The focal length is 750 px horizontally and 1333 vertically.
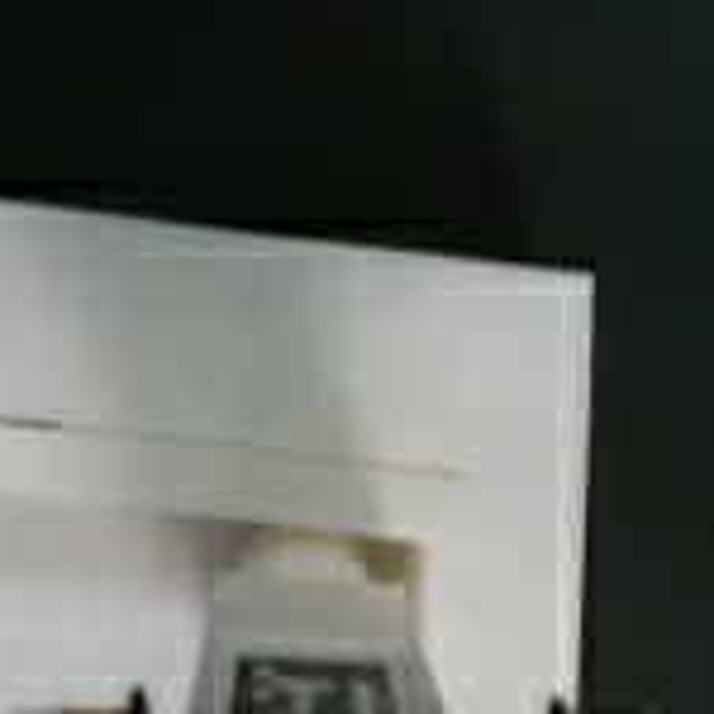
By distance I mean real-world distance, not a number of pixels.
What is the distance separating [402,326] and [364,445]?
0.50 inches

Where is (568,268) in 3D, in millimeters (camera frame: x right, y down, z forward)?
(42, -10, 154)

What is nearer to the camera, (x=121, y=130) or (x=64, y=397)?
(x=64, y=397)

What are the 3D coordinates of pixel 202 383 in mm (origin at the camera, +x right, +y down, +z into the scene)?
(-25, 2, 121)

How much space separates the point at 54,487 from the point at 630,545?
0.111 metres

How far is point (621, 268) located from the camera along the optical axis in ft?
0.507

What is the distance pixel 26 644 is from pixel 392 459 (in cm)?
7.7

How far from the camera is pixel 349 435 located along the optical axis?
0.123 m

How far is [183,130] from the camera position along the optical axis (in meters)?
0.147

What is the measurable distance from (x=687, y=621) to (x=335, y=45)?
0.316 feet

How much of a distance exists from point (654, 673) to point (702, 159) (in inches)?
2.31

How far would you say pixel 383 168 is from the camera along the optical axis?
0.493 ft

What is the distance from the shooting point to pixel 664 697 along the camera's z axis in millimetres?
158

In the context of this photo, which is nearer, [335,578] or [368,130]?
[335,578]

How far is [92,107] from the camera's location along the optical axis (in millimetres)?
145

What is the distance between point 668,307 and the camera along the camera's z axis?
0.510 ft

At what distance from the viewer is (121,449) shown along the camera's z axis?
0.120m

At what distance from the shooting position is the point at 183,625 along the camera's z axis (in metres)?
0.147

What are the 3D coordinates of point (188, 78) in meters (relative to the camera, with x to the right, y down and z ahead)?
(-0.033, -0.031, 0.147)

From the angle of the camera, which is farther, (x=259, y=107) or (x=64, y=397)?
(x=259, y=107)
